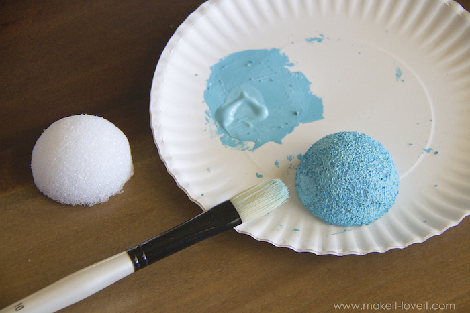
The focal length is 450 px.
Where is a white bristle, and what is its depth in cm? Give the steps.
Pixel: (260, 199)
Edge pixels: (236, 210), (287, 187)
Size in pixels = √((287 − 236)² + (210 − 187)²) = 56 px
Actual size ≈ 3.3 cm
Distance = focal length × actual size / size in pixels = 450 × 3.3 / 56 = 26.5 cm
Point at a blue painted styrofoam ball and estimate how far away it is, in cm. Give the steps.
Pixel: (348, 179)
Edge pixels: (295, 175), (397, 184)
Size in pixels = √((397 − 295)² + (184 − 175)²) = 102 px
Actual size ≈ 6.2 cm
Distance = focal length × actual size / size in pixels = 450 × 6.2 / 102 = 27.4 cm
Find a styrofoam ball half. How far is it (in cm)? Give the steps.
Pixel: (82, 161)
Edge pixels: (31, 166), (130, 154)
Size in pixels = √((130 − 31)² + (166 − 154)²) = 100 px
Actual size ≈ 6.2 cm
Distance = focal length × actual size / size in pixels = 450 × 6.2 / 100 = 27.9 cm
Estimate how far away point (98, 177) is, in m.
0.277
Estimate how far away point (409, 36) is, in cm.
34.8
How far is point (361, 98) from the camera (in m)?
0.330
